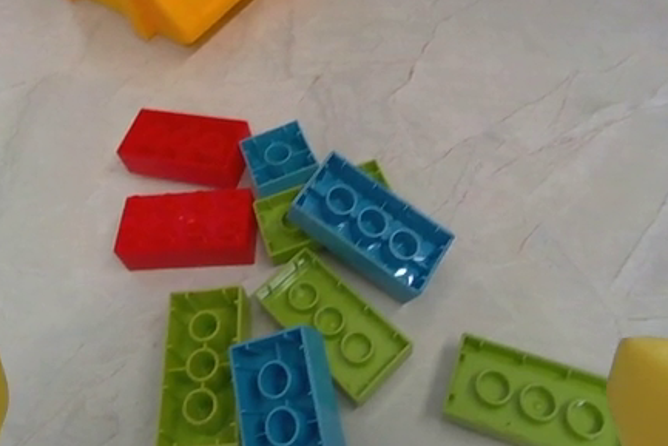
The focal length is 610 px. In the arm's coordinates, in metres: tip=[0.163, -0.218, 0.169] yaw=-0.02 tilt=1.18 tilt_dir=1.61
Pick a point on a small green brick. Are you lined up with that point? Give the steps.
Small green brick: pixel (209, 318)
Going straight down, the gripper lands: below the picture
Offset right in the picture ~ -0.062 m
Offset up in the picture ~ 0.077 m
Picture right, in the arm's axes = (cos(yaw), sin(yaw)) = (cos(-0.02), sin(-0.02)) = (1.000, -0.020)
Picture up, in the arm's axes = (-sin(yaw), cos(yaw)) = (0.020, 1.000)
Move = offset right * picture right + offset up * picture up = -0.062 * (1.000, -0.020) + 0.077 * (0.020, 1.000) = (-0.060, 0.078) m
Target = tip + move = (0.163, -0.218) + (-0.060, 0.078) = (0.103, -0.140) m
Length of the move = sqrt((-0.060)**2 + 0.078**2) = 0.098 m
Lined up (within 0.02 m)? 0.098 >= 0.02, so no
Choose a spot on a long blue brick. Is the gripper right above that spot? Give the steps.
Long blue brick: pixel (369, 229)
Going straight down, the gripper lands: below the picture
Offset right in the picture ~ 0.009 m
Offset up in the picture ~ 0.109 m
Picture right, in the arm's axes = (cos(yaw), sin(yaw)) = (cos(-0.02), sin(-0.02)) = (1.000, -0.020)
Picture up, in the arm's axes = (-sin(yaw), cos(yaw)) = (0.020, 1.000)
Move = offset right * picture right + offset up * picture up = 0.009 * (1.000, -0.020) + 0.109 * (0.020, 1.000) = (0.011, 0.109) m
Target = tip + move = (0.163, -0.218) + (0.011, 0.109) = (0.174, -0.109) m
Length of the move = sqrt(0.011**2 + 0.109**2) = 0.110 m
Lined up (within 0.02 m)? 0.110 >= 0.02, so no
